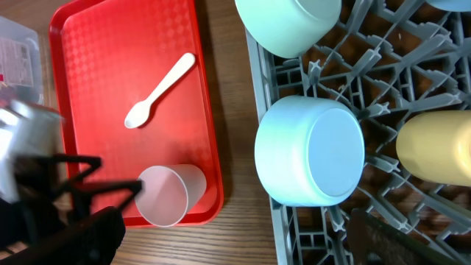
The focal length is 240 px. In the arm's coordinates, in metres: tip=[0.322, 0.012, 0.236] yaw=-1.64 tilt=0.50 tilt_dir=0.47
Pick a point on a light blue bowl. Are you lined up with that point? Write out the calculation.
Light blue bowl: pixel (310, 143)
Going straight down, the gripper lands at: (271, 170)
Gap right in the image ≈ 0.033 m
Gap up in the image ≈ 0.026 m
Image right, in the arm's axes = (cos(yaw), sin(yaw)) = (cos(-1.64), sin(-1.64)) = (-0.069, -0.998)
Image up, in the arm's axes = (-sin(yaw), cos(yaw)) = (0.998, -0.069)
Move = gap right × image right + gap up × image up = 0.033 × (-0.069, -0.998) + 0.026 × (0.998, -0.069) = (0.024, -0.035) m
New position = tip + move = (0.322, 0.012) + (0.024, -0.035) = (0.346, -0.023) m
Distance to move = √(0.024² + (-0.035)²) = 0.042 m
Lined up (within 0.02 m)? 0.042 ≥ 0.02, so no
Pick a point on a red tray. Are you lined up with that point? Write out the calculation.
Red tray: pixel (120, 40)
Going straight down, the gripper lands at: (271, 170)
Gap right in the image ≈ -0.274 m
Gap up in the image ≈ 0.192 m
Image right, in the arm's axes = (cos(yaw), sin(yaw)) = (cos(-1.64), sin(-1.64)) = (-0.069, -0.998)
Image up, in the arm's axes = (-sin(yaw), cos(yaw)) = (0.998, -0.069)
Move = gap right × image right + gap up × image up = -0.274 × (-0.069, -0.998) + 0.192 × (0.998, -0.069) = (0.211, 0.260) m
New position = tip + move = (0.322, 0.012) + (0.211, 0.260) = (0.533, 0.272) m
Distance to move = √(0.211² + 0.260²) = 0.335 m
Lined up (within 0.02 m)? 0.335 ≥ 0.02, so no
